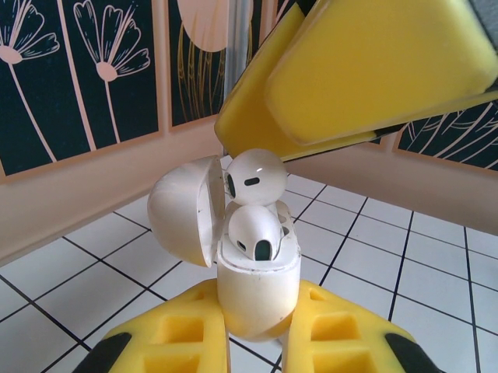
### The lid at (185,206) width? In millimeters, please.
19 mm.

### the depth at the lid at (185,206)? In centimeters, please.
6.7 cm.

